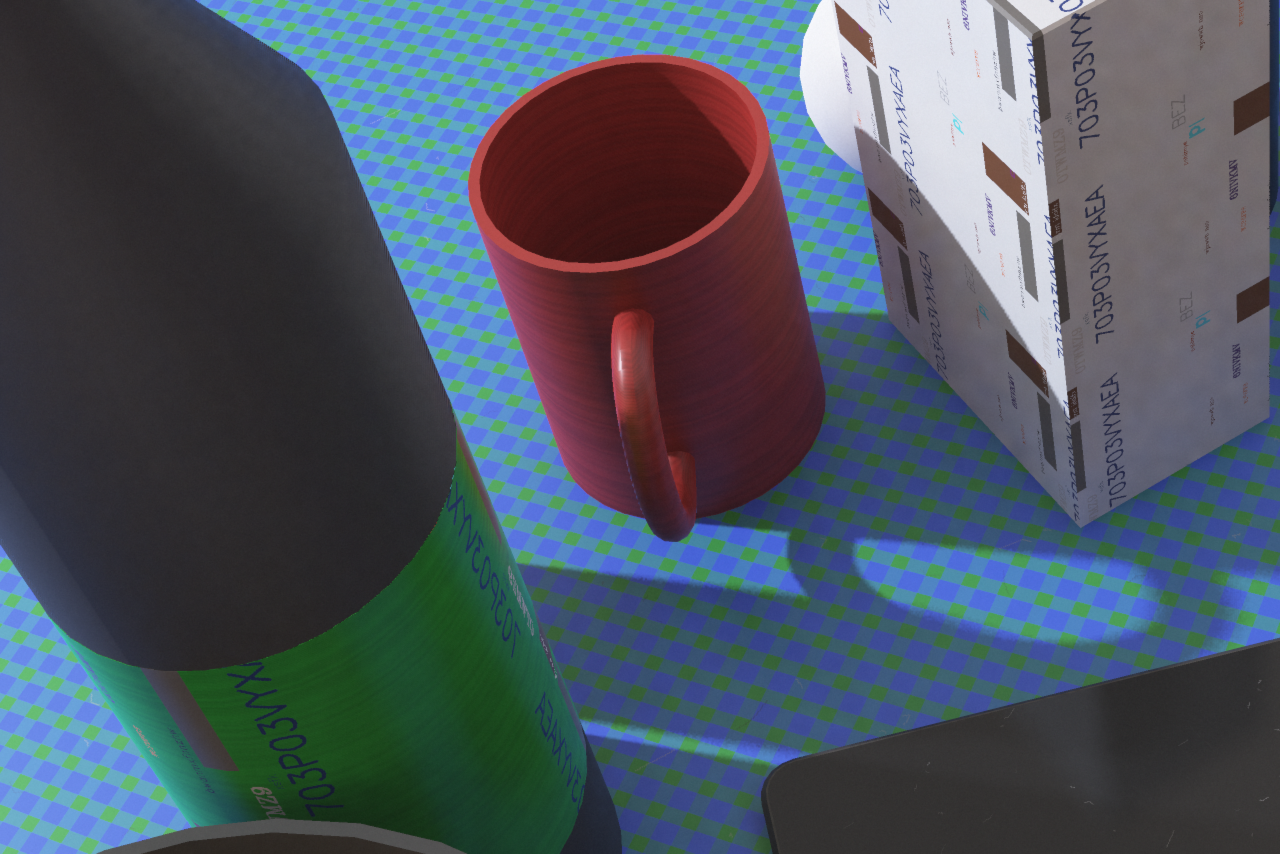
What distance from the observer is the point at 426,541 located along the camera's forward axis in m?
0.443

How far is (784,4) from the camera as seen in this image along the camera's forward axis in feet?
2.484

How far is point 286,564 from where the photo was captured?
41.7cm

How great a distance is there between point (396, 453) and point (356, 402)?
1.9 cm

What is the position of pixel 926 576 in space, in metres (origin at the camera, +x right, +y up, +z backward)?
(0.073, -0.038, -0.604)

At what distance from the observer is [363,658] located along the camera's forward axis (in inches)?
17.45

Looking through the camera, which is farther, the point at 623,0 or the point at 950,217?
the point at 623,0

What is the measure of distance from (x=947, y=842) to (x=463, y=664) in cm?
14.1

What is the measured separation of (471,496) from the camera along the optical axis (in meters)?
0.462

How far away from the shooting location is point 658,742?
58.9 centimetres

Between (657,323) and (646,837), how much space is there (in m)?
0.124

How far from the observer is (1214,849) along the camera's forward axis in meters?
0.531

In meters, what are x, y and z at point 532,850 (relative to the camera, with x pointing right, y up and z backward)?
(-0.023, -0.092, -0.517)

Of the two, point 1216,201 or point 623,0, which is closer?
point 1216,201

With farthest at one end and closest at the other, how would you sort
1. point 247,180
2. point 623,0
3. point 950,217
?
point 623,0, point 950,217, point 247,180

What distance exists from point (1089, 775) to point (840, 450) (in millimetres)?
125

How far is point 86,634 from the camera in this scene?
435mm

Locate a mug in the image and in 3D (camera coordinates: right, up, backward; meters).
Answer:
(663, 310), at (0.006, 0.028, -0.570)
